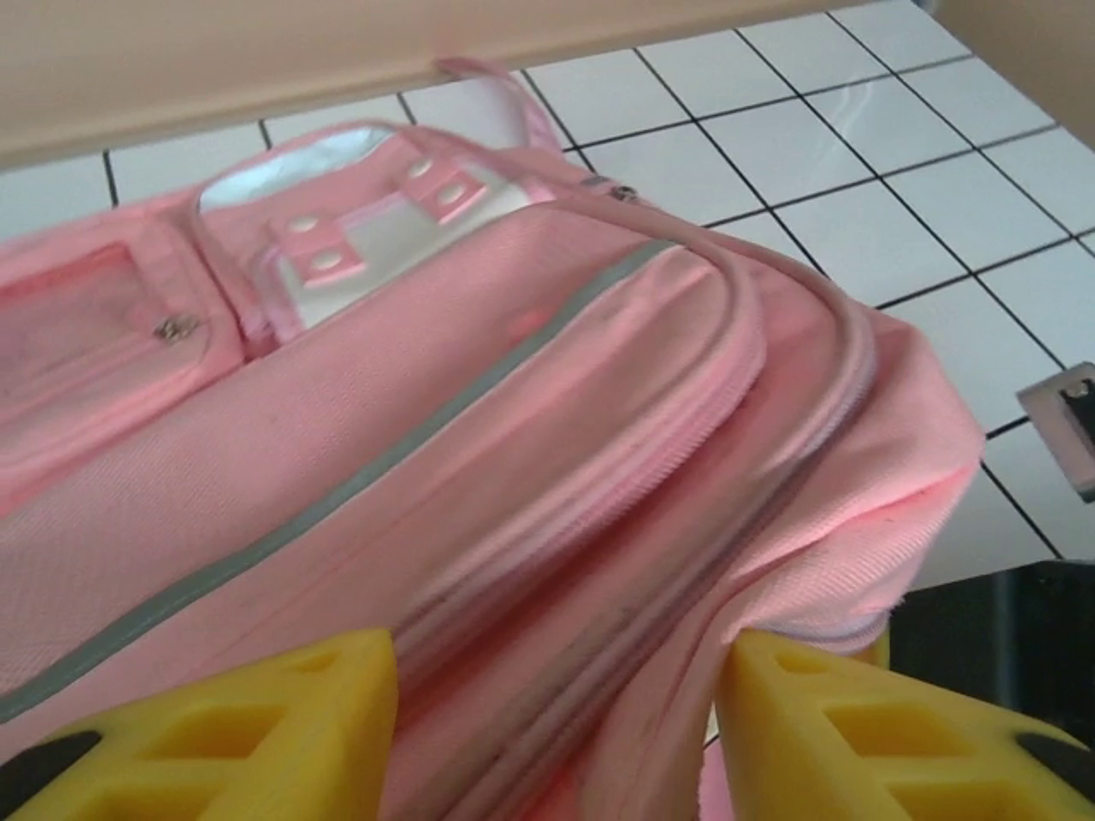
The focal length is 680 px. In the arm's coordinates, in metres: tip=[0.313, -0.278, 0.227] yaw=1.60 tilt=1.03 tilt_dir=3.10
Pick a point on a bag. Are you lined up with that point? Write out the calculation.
Bag: at (408, 380)
Where the gripper would land if it went straight down: (491, 782)
Offset right in the image ≈ -0.039 m
Offset up in the image ≈ 0.118 m
Image right, in the arm's axes = (cos(yaw), sin(yaw)) = (cos(1.60), sin(1.60)) = (-0.029, 1.000)
Image up, in the arm's axes = (-sin(yaw), cos(yaw)) = (-1.000, -0.029)
Move = offset right × image right + offset up × image up = -0.039 × (-0.029, 1.000) + 0.118 × (-1.000, -0.029) = (-0.117, -0.042) m
Goal = tip + move = (0.313, -0.278) + (-0.117, -0.042) = (0.196, -0.320) m
Distance to move = √((-0.117)² + (-0.042)²) = 0.124 m
Lined up (within 0.02 m)? 0.124 ≥ 0.02, so no
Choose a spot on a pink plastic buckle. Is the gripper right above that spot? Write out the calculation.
Pink plastic buckle: at (442, 189)
Where the gripper would land if it went straight down: (491, 782)
Offset right in the image ≈ -0.036 m
Offset up in the image ≈ 0.230 m
Image right, in the arm's axes = (cos(yaw), sin(yaw)) = (cos(1.60), sin(1.60)) = (-0.029, 1.000)
Image up, in the arm's axes = (-sin(yaw), cos(yaw)) = (-1.000, -0.029)
Move = offset right × image right + offset up × image up = -0.036 × (-0.029, 1.000) + 0.230 × (-1.000, -0.029) = (-0.229, -0.043) m
Goal = tip + move = (0.313, -0.278) + (-0.229, -0.043) = (0.084, -0.321) m
Distance to move = √((-0.229)² + (-0.043)²) = 0.233 m
Lined up (within 0.02 m)? 0.233 ≥ 0.02, so no
